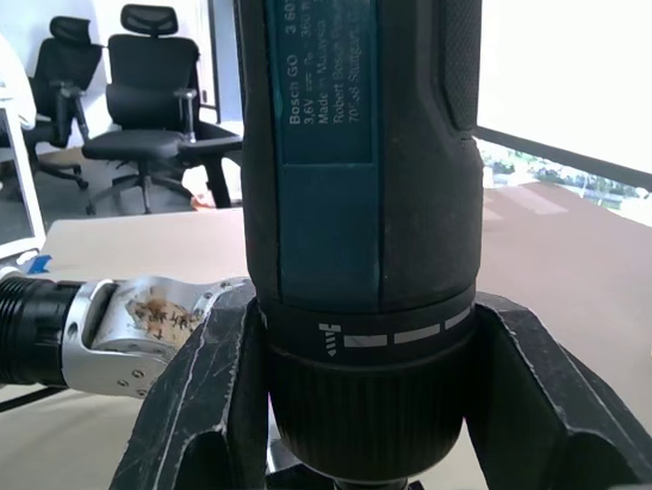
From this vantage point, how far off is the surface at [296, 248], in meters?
It's about 0.069 m away.

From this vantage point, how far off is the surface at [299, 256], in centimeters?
Looks like 6.9 cm.

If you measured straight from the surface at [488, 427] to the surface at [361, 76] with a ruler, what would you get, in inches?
Close to 2.3 in.

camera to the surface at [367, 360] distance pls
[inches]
The depth is 2.8 in.

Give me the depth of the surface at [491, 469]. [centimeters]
I'd estimate 7.6 cm.

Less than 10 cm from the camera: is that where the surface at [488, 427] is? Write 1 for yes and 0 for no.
1

